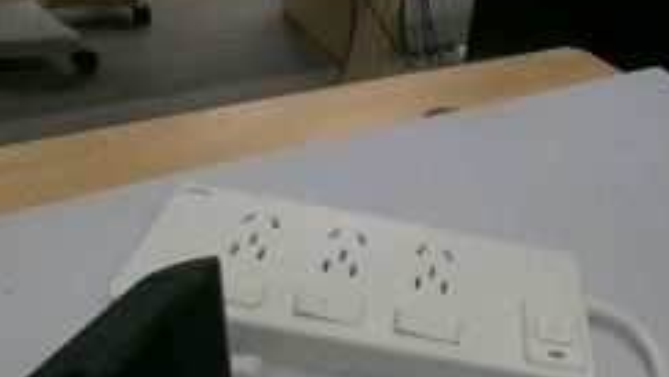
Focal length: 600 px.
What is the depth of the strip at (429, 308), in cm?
27.2
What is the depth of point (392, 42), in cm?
170.6
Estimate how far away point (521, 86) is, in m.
0.558
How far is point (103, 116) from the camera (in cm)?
146.4
